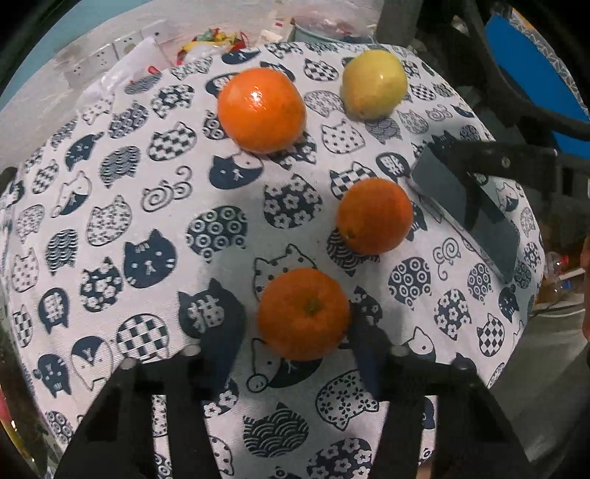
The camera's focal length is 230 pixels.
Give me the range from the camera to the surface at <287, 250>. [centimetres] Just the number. 14.5
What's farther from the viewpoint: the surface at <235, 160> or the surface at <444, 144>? surface at <444, 144>
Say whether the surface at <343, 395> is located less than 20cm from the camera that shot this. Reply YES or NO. YES
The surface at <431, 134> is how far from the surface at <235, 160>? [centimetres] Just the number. 21.3
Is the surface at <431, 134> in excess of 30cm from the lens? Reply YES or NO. NO
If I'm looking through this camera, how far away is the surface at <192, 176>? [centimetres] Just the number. 14.6
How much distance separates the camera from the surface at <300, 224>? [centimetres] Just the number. 15.1
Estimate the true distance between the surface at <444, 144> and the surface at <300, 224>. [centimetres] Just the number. 20.0
